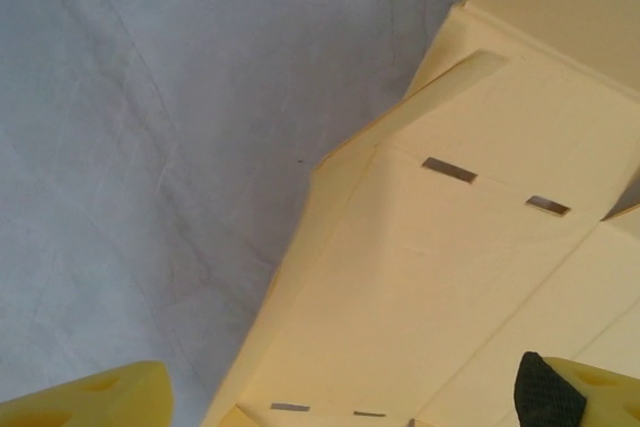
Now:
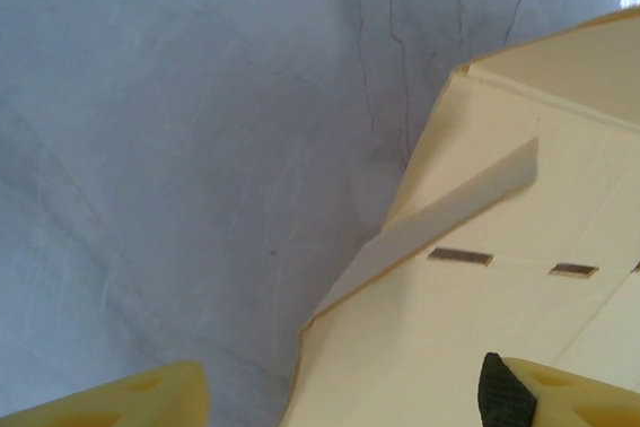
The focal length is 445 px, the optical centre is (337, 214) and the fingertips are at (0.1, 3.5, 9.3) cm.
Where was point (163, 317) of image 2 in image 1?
[203, 208]
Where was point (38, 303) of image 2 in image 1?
[108, 181]
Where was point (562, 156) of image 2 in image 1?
[537, 92]
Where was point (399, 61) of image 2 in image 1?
[421, 7]
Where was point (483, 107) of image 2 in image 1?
[476, 40]
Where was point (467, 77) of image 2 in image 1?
[464, 11]
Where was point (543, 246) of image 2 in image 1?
[522, 176]
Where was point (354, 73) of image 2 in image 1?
[384, 13]
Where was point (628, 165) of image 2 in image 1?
[596, 113]
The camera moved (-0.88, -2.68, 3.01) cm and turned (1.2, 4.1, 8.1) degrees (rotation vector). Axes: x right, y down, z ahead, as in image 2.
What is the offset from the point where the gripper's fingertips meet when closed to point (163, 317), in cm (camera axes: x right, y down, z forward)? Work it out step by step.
Match in image 1: (203, 208)
Lens distortion: small
Without the rotation = (203, 208) rotated by (-1.2, -4.1, -8.1) degrees = (169, 239)
Disparity in y = 239 - 317 = -78 px
Pixels from centre = 239 - 214 = 25 px
Depth = (focal length * move down - pixels from centre * move ahead) / disparity = (445 * (-2.68) - 25 * 3.01) / (-78) = (-1192.6 - 75.25) / (-78) = -1267.85 / (-78) = 16.3 cm
Right of the camera = (x - centre x) * depth / focal length = (163 - 337) * 16.3 / 445 = -6.4 cm
Down from the camera = (y - centre y) * depth / focal length = (317 - 214) * 16.3 / 445 = 3.8 cm
From the fingertips = (right, down, depth) - fingertips = (-6.4, 3.8, 16.3) - (0.1, 3.5, 9.3) = (-6.5, 0.3, 7.0) cm
If I closed now, would that point be between the fingertips? no
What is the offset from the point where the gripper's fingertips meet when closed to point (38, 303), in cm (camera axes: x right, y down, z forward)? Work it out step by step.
Match in image 1: (108, 181)
Lens distortion: small
Without the rotation = (108, 181) rotated by (-1.2, -4.1, -8.1) degrees = (65, 225)
Disparity in y = 225 - 303 = -78 px
Pixels from centre = 225 - 214 = 11 px
Depth = (focal length * move down - pixels from centre * move ahead) / disparity = (445 * (-2.68) - 11 * 3.01) / (-78) = (-1192.6 - 33.11) / (-78) = -1225.71 / (-78) = 15.7 cm
Right of the camera = (x - centre x) * depth / focal length = (38 - 337) * 15.7 / 445 = -10.5 cm
Down from the camera = (y - centre y) * depth / focal length = (303 - 214) * 15.7 / 445 = 3.1 cm
From the fingertips = (right, down, depth) - fingertips = (-10.5, 3.1, 15.7) - (0.1, 3.5, 9.3) = (-10.6, -0.4, 6.4) cm
If I closed now, would that point be between the fingertips? no
